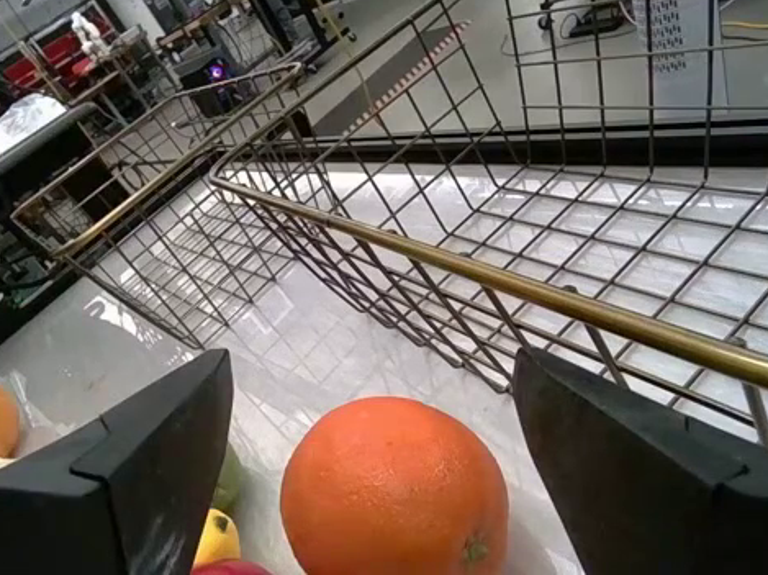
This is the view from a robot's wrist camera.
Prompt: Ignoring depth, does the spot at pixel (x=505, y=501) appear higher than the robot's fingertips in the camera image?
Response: No.

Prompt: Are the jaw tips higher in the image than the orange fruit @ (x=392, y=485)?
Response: Yes.

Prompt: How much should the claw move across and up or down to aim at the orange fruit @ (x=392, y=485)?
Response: Move the gripper 0.4 in right and 2.3 in down.

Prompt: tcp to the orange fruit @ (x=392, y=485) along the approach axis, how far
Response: Estimated 1.3 in.

